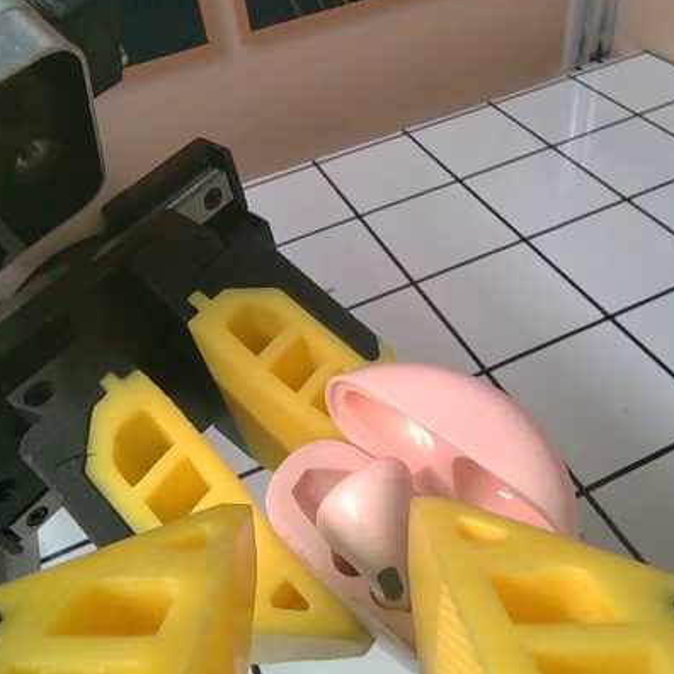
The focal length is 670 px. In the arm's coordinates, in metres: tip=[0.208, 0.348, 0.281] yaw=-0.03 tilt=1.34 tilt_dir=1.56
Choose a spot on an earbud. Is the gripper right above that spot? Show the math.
Earbud: at (361, 519)
Spot straight below the gripper: (341, 596)
Offset right in the picture ≈ 0.005 m
Offset up in the picture ≈ 0.005 m
Picture right, in the arm's axes = (cos(yaw), sin(yaw)) = (cos(-0.03), sin(-0.03)) = (1.000, -0.030)
Picture up, in the arm's axes = (-sin(yaw), cos(yaw)) = (0.030, 1.000)
Move = offset right × picture right + offset up × picture up = 0.005 × (1.000, -0.030) + 0.005 × (0.030, 1.000) = (0.005, 0.005) m
New position = tip + move = (0.208, 0.348) + (0.005, 0.005) = (0.213, 0.353) m
Length of the move = √(0.005² + 0.005²) = 0.007 m
Lined up (within 0.02 m)? 0.007 < 0.02, so yes
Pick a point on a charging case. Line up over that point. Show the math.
Charging case: at (472, 446)
Spot straight below the gripper: (341, 596)
Offset right in the picture ≈ 0.023 m
Offset up in the picture ≈ 0.015 m
Picture right, in the arm's axes = (cos(yaw), sin(yaw)) = (cos(-0.03), sin(-0.03)) = (1.000, -0.030)
Picture up, in the arm's axes = (-sin(yaw), cos(yaw)) = (0.030, 1.000)
Move = offset right × picture right + offset up × picture up = 0.023 × (1.000, -0.030) + 0.015 × (0.030, 1.000) = (0.023, 0.014) m
New position = tip + move = (0.208, 0.348) + (0.023, 0.014) = (0.231, 0.362) m
Length of the move = √(0.023² + 0.014²) = 0.027 m
Already lined up (within 0.02 m)? 0.027 ≥ 0.02, so no
